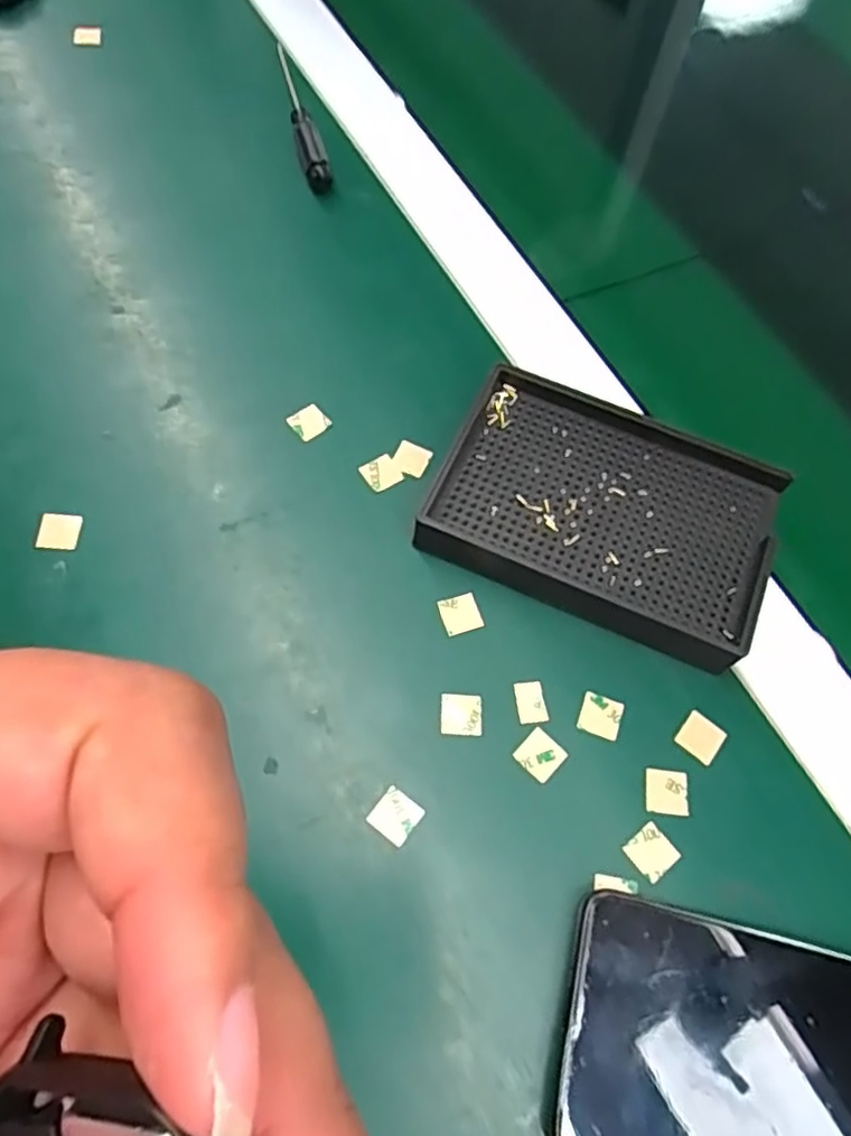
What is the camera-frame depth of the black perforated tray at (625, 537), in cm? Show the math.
Edges: (450, 454), (768, 581)
Actual span parallel to the image plane: about 14.5 cm
Apparent span = sqrt((768 - 450)^2 + (581 - 454)^2) = 342 px
Focal length: about 720 px
Distance from the camera = focal length * actual span / apparent span = 720 * 14.5 / 342 = 30.5 cm
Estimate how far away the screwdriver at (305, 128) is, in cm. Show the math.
Edges: (276, 41), (327, 195)
Actual span parallel to the image plane: about 9.3 cm
Apparent span = sqrt((327 - 276)^2 + (195 - 41)^2) = 162 px
Distance from the camera = focal length * actual span / apparent span = 720 * 9.3 / 162 = 41.3 cm
